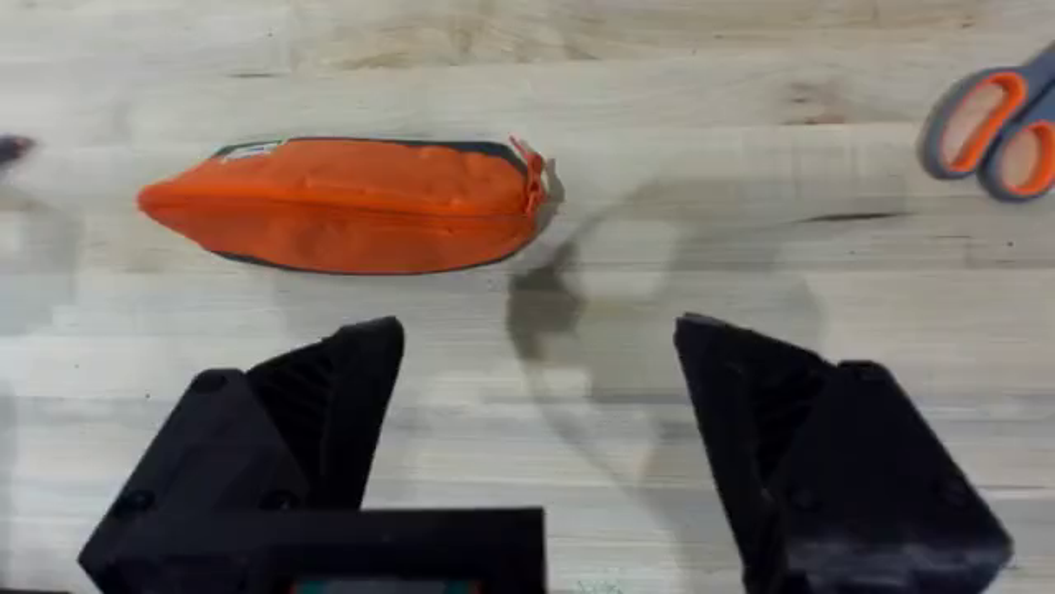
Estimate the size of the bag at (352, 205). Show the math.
Actual size ~ 22.2 cm
Opposite edges: (139, 203), (538, 207)
Size in the image = sqrt((538 - 139)**2 + (207 - 203)**2) = 399 px
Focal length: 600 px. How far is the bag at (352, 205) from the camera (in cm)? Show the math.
Depth = focal length * actual size / size in the image = 600 * 22.2 / 399 = 33.4 cm
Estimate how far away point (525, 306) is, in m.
0.40
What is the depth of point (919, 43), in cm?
36.6
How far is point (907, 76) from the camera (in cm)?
36.8
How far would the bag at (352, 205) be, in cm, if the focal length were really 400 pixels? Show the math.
Depth = focal length * actual size / size in the image = 400 * 22.2 / 399 = 22.3 cm
